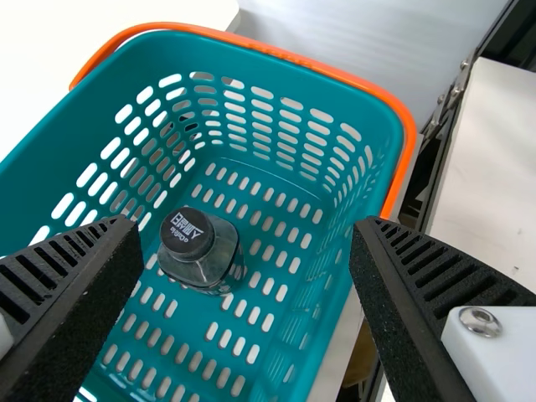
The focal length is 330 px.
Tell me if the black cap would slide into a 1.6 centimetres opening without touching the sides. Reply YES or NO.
NO.
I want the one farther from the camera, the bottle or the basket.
The basket.
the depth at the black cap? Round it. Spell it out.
Twenty-five centimetres.
